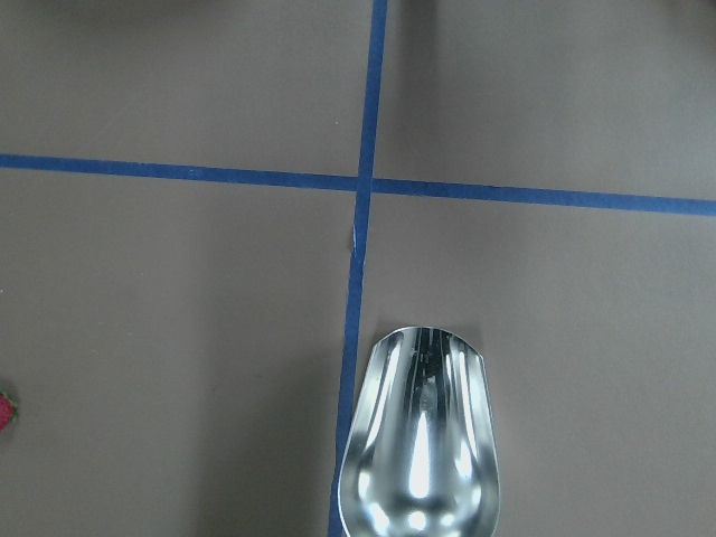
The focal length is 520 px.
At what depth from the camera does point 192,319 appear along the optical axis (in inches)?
14.48

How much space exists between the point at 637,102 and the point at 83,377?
0.43 m

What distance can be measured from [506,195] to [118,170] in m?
0.28

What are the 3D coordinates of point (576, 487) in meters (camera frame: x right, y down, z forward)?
(0.145, 0.147, 0.345)

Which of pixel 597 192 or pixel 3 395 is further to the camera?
pixel 3 395

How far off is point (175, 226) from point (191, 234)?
1.4 centimetres

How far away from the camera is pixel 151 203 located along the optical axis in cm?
37.2

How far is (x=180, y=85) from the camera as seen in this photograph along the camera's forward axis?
14.66 inches

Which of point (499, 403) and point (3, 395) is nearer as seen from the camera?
point (499, 403)

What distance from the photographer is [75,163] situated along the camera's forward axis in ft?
1.24

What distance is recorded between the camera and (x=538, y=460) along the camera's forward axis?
350mm

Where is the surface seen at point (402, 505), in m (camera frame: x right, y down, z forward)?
(0.027, 0.152, 0.329)

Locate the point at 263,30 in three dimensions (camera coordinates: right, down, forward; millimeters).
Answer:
(-68, -168, 369)

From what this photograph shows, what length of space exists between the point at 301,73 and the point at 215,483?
29.6 centimetres

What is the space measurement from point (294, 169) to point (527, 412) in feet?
0.76

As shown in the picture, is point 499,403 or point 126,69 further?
point 126,69

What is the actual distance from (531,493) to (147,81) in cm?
39.7

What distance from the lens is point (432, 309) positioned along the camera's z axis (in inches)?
14.00

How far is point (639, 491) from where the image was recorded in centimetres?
34.2

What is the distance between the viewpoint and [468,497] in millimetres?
328

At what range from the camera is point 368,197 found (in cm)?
36.0
